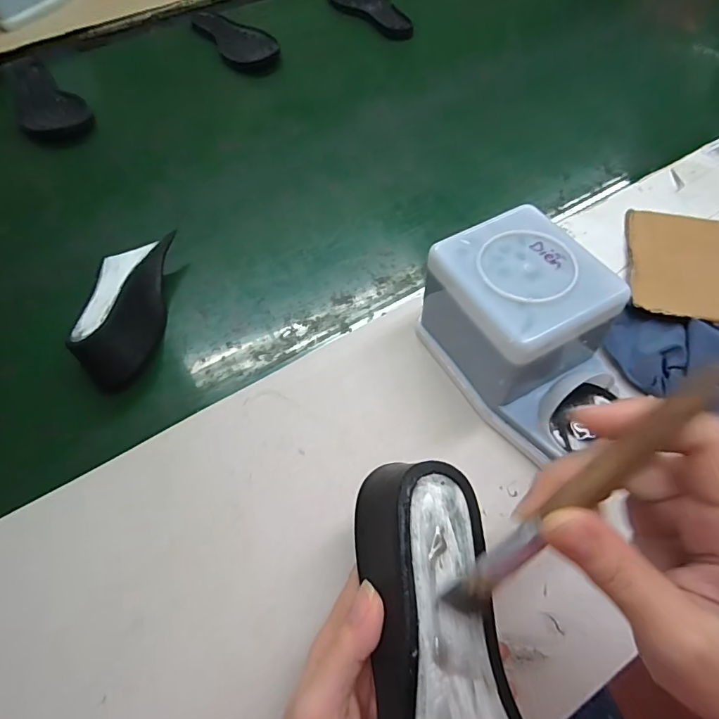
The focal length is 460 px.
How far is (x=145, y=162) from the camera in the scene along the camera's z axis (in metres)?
0.60

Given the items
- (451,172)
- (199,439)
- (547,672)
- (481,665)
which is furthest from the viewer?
(451,172)

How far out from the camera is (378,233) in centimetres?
51.4

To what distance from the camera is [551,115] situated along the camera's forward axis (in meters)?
0.61

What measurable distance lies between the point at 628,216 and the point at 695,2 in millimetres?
997

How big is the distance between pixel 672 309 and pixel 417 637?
1.134 ft

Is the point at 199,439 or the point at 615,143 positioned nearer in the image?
the point at 199,439

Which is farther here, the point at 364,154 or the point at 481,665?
the point at 364,154

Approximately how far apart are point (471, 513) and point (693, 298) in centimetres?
31.2

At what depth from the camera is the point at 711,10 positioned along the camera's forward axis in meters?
1.02

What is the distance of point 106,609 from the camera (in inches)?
11.81

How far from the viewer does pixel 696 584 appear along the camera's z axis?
157 mm

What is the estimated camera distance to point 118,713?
276 mm

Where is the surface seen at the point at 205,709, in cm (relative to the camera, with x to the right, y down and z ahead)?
(-9.3, 21.1, 27.6)

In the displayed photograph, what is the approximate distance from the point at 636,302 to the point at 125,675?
0.47 metres

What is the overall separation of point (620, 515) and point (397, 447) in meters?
0.17

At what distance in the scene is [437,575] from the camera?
0.21 m

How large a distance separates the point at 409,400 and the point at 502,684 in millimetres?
210

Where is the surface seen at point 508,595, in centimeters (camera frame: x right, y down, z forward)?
(9.7, 15.4, 29.8)

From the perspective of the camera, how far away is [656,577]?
15.6cm

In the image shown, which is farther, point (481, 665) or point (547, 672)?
point (547, 672)

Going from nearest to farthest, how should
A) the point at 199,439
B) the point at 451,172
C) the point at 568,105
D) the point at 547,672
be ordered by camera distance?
the point at 547,672 < the point at 199,439 < the point at 451,172 < the point at 568,105

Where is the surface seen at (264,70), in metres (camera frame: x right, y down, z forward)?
(-0.149, -0.452, 0.716)
